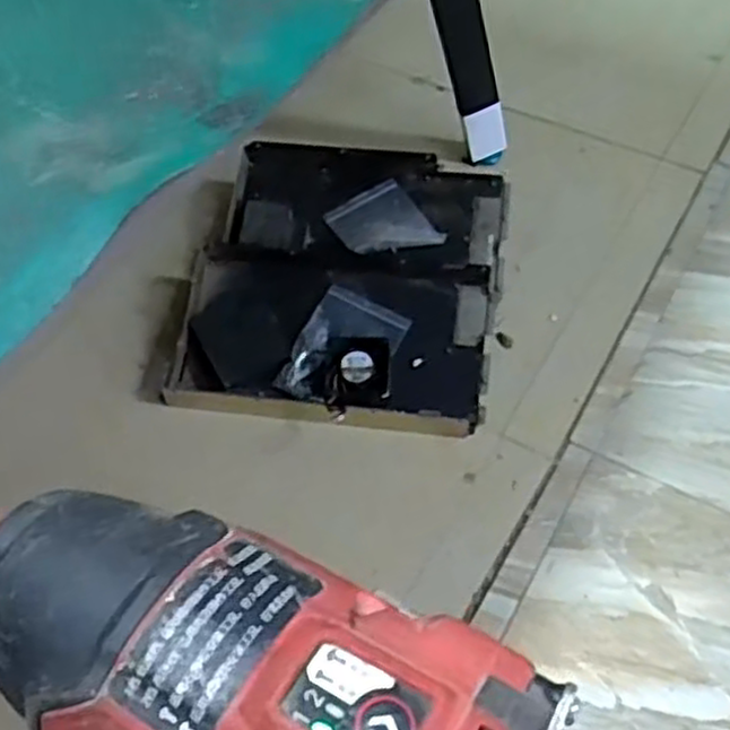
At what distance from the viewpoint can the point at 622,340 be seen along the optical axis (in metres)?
1.137

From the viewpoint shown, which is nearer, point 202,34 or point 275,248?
point 202,34

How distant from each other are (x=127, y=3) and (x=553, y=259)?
37.18 inches

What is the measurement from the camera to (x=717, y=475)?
1.023 metres

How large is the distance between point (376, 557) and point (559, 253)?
1.688 feet

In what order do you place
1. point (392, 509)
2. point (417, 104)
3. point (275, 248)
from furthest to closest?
point (417, 104) → point (275, 248) → point (392, 509)

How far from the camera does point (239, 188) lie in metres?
1.248

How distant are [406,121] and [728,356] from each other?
2.146 ft

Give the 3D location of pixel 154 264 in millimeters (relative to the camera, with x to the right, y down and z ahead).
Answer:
(-306, -145, 1243)

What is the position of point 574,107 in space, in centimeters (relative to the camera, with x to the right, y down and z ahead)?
(38.2, -46.8, 155.6)

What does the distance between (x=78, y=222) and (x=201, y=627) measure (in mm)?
161

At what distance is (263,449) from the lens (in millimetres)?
1059

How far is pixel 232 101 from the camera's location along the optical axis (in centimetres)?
30.4

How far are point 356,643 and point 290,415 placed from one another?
926 millimetres

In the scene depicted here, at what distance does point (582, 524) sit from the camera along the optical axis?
0.991 meters

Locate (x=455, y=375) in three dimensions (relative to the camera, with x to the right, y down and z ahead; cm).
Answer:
(11.6, 1.4, 108.9)

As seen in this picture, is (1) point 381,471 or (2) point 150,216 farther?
(2) point 150,216

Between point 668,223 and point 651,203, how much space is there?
4.8cm

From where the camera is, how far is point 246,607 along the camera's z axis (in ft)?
0.486

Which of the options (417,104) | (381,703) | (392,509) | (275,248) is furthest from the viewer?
(417,104)

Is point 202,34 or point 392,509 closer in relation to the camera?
point 202,34

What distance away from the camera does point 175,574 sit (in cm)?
15.2

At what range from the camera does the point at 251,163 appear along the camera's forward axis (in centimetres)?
126.0
